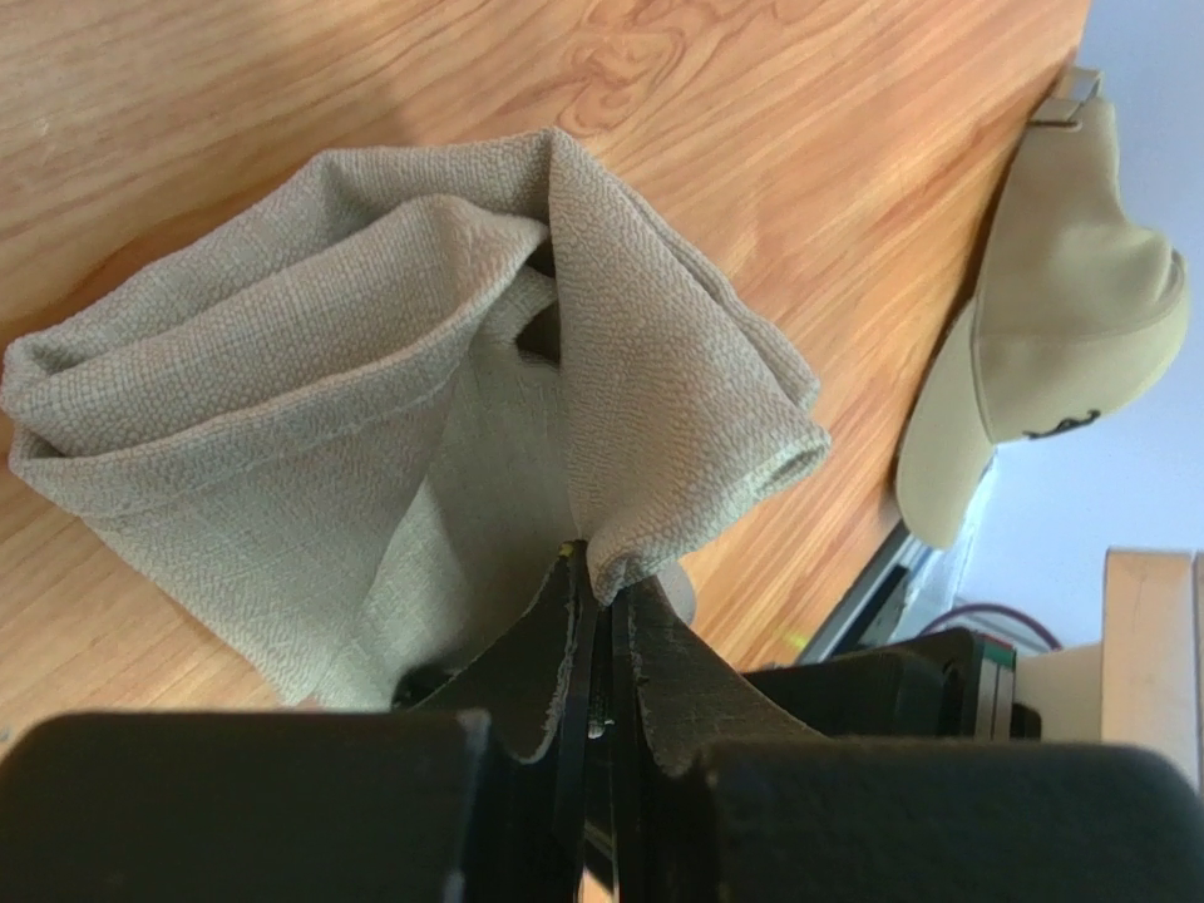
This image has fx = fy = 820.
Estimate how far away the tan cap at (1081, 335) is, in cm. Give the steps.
Physical span ≈ 11.3 cm
Opposite edges: (975, 293), (1164, 369)
Span in the image = √((1164 − 975)² + (369 − 293)²) = 204 px
Distance from the camera = focal length × physical span / span in the image = 820 × 11.3 / 204 = 45.4 cm
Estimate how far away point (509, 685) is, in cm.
8.3
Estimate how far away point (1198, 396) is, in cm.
56.8
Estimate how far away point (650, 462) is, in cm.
12.0
